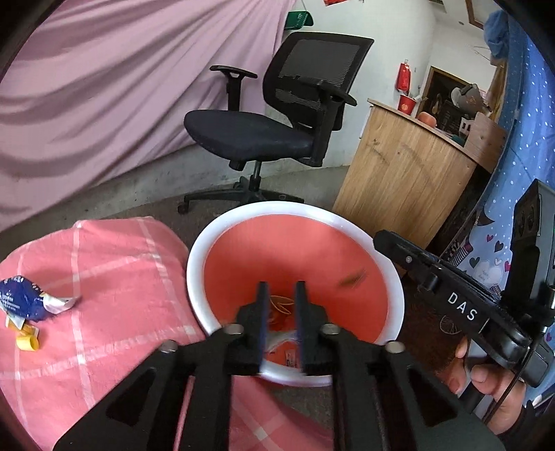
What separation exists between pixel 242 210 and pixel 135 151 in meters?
0.769

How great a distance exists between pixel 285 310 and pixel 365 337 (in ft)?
0.817

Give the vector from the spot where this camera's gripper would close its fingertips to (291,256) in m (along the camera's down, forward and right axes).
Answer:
(0.006, 0.264, 0.024)

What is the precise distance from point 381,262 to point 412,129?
50.7 cm

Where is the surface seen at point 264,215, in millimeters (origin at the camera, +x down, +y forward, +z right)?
(-31, 339, -21)

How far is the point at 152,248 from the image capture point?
0.220 metres

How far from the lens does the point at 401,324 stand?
0.680 ft

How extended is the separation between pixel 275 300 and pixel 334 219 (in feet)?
0.751

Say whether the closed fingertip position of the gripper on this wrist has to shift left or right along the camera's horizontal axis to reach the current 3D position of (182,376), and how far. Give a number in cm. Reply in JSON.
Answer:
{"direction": "left", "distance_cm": 3.5}

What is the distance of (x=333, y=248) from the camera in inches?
14.17

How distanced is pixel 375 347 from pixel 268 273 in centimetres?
35.1

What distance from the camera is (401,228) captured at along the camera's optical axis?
656 millimetres

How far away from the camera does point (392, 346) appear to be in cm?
6.5

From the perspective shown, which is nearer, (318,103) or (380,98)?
(318,103)

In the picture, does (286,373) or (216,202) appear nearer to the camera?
(286,373)

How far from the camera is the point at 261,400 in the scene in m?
0.130

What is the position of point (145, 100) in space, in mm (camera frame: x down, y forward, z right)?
(-552, 623, -547)

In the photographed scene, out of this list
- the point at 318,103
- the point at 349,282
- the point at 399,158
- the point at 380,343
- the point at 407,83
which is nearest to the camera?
the point at 380,343

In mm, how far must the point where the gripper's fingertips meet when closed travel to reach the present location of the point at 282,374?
85

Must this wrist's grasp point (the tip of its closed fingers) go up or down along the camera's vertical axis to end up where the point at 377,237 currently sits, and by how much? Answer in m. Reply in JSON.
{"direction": "up", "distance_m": 0.032}

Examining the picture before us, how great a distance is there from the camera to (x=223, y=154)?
1.735 ft

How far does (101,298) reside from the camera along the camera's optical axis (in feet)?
0.462

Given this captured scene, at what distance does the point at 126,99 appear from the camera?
561 mm

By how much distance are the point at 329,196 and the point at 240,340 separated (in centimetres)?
148.6

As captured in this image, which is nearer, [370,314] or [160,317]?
[160,317]

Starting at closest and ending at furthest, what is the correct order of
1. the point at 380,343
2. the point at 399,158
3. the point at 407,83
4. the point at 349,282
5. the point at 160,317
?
the point at 160,317, the point at 380,343, the point at 349,282, the point at 399,158, the point at 407,83

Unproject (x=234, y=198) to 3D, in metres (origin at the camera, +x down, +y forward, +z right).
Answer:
(-0.162, 0.950, -0.199)
